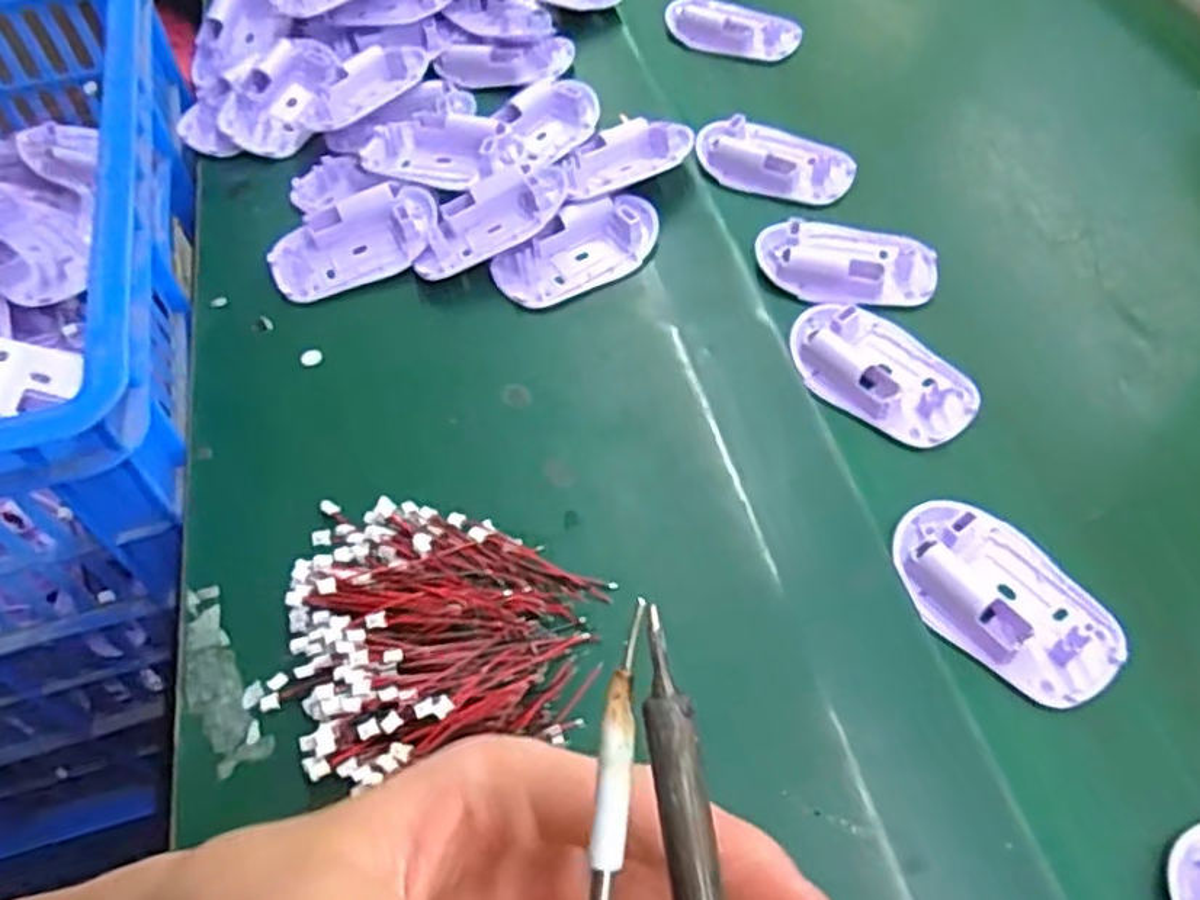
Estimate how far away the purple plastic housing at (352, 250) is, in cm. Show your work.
Opposite edges: (270, 274), (437, 205)
Physical size: about 10.4 cm
Size in the image = sqrt((437 - 270)^2 + (274 - 205)^2) = 181 px
Focal length: about 890 px
Distance from the camera = focal length * physical size / size in the image = 890 * 10.4 / 181 = 51.1 cm
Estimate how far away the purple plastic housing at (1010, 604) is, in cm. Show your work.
Opposite edges: (898, 521), (1113, 681)
Physical size: about 11.2 cm
Size in the image = sqrt((1113 - 898)^2 + (681 - 521)^2) = 268 px
Distance from the camera = focal length * physical size / size in the image = 890 * 11.2 / 268 = 37.2 cm
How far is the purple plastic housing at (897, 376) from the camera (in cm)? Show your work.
Opposite edges: (792, 325), (970, 424)
Physical size: about 10.2 cm
Size in the image = sqrt((970 - 792)^2 + (424 - 325)^2) = 204 px
Distance from the camera = focal length * physical size / size in the image = 890 * 10.2 / 204 = 44.5 cm
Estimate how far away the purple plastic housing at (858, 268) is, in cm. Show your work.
Opposite edges: (755, 253), (937, 281)
Physical size: about 10.3 cm
Size in the image = sqrt((937 - 755)^2 + (281 - 253)^2) = 184 px
Distance from the camera = focal length * physical size / size in the image = 890 * 10.3 / 184 = 49.8 cm
